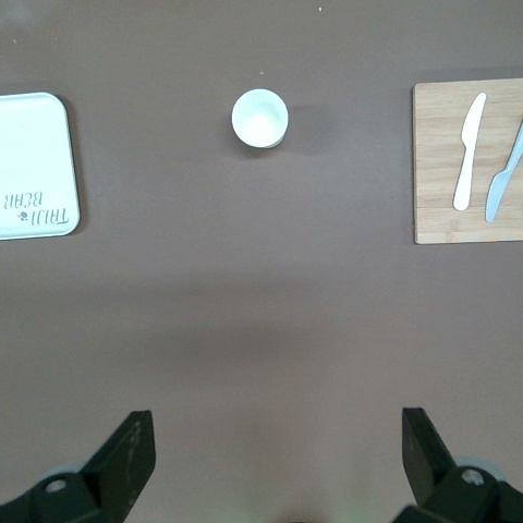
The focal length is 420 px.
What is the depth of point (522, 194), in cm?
63.0
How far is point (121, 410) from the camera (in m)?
0.705
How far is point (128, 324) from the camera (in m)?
0.688
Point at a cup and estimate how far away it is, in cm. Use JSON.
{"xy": [260, 113], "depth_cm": 58.8}
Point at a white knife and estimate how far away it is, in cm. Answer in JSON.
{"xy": [461, 198], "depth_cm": 63.2}
